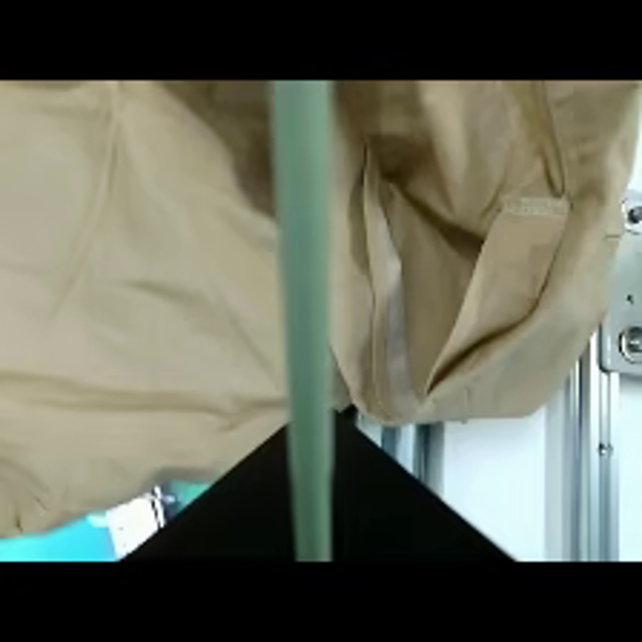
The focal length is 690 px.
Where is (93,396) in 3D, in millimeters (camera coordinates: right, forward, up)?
(-86, 286, -27)

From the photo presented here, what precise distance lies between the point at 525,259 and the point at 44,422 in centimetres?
22.5

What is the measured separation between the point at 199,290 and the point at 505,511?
18.9 centimetres

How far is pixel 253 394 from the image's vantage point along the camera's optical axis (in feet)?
0.993

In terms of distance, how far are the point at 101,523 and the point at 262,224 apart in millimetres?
144

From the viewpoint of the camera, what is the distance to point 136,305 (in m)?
0.291

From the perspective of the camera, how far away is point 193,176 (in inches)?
11.86

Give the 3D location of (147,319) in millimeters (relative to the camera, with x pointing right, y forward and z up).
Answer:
(-65, 292, 5)

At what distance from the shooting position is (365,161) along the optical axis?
0.331 meters

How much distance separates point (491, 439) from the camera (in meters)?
0.348

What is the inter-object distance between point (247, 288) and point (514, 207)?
0.132m

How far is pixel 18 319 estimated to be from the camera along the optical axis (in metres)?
0.281

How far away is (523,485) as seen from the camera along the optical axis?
35.1cm

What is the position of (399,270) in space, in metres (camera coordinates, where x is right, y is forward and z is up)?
(0.047, 0.325, 0.029)

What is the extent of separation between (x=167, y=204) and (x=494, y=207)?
0.153 meters

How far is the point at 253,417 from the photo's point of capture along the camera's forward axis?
1.002ft

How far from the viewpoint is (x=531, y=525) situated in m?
0.350

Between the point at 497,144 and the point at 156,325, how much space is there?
0.583 ft
